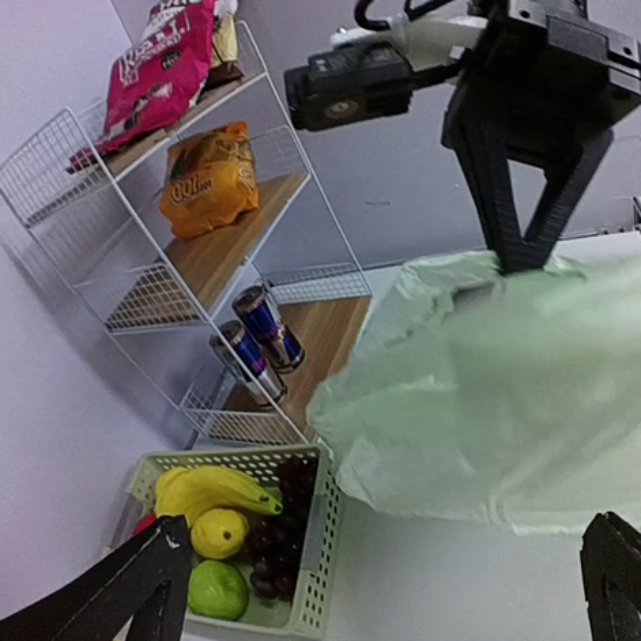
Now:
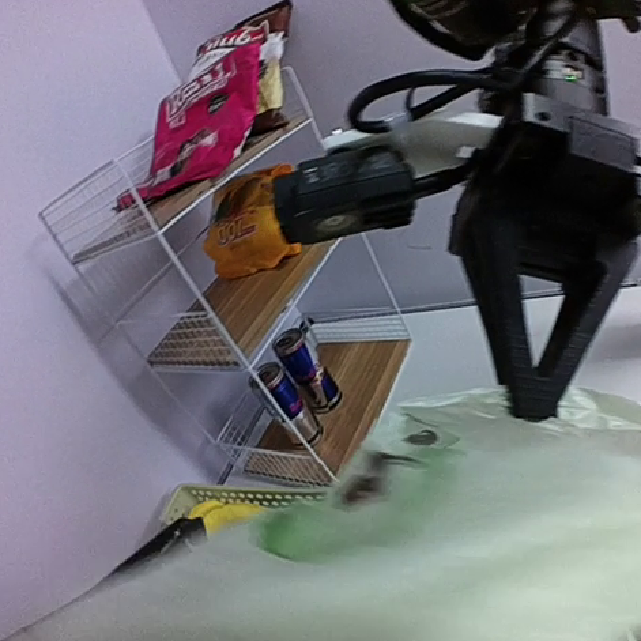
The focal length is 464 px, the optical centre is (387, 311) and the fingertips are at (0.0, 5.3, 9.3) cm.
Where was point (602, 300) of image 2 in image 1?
[580, 178]
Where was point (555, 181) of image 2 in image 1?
[536, 72]
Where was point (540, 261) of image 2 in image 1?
[525, 145]
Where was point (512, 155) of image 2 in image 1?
[497, 51]
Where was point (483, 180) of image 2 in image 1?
[472, 75]
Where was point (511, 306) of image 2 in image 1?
[499, 180]
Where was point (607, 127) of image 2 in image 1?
[582, 26]
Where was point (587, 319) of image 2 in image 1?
[567, 194]
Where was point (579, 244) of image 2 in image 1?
[558, 129]
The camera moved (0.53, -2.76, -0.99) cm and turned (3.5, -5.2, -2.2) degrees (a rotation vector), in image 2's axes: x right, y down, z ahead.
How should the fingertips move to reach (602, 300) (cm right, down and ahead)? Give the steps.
In image 1: (580, 178)
Lens distortion: too large to triangulate
Depth ≈ 16.3 cm
Right of the camera ≈ 8.1 cm
Down from the camera ≈ -0.4 cm
Offset = (right, down, depth) - fingertips = (8.1, -0.4, 16.3) - (0.0, 5.3, 9.3) = (8.1, -5.7, 7.0) cm
Between the fingers? no
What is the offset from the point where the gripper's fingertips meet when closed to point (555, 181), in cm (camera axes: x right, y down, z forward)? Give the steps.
In image 1: (536, 72)
Lens distortion: too large to triangulate
Depth ≈ 15.0 cm
Right of the camera ≈ 5.9 cm
Down from the camera ≈ -4.5 cm
Offset = (right, down, depth) - fingertips = (5.9, -4.5, 15.0) - (0.0, 5.3, 9.3) = (5.9, -9.8, 5.7) cm
Between the fingers? no
